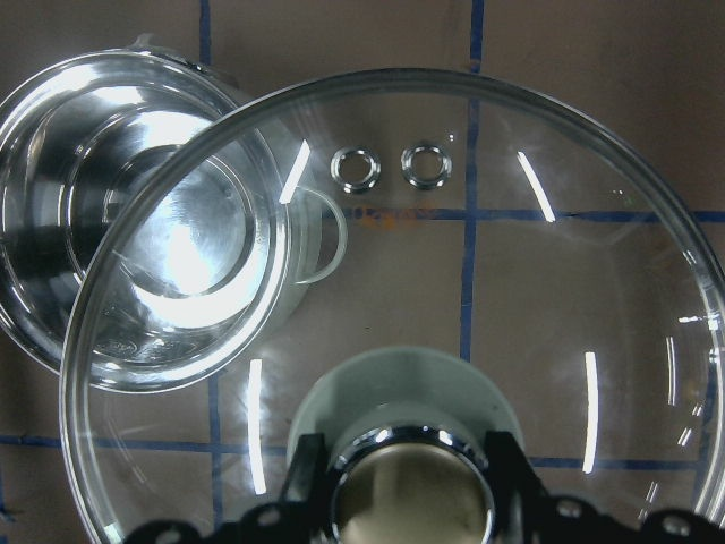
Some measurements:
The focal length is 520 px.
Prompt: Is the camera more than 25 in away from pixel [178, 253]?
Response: No

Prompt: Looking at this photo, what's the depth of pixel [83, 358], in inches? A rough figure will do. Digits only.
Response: 7

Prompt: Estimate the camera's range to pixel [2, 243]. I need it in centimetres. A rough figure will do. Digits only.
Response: 38

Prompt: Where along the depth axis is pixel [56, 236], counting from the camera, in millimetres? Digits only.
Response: 426

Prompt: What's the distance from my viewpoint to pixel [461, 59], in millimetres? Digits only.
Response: 458

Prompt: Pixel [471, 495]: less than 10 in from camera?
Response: Yes

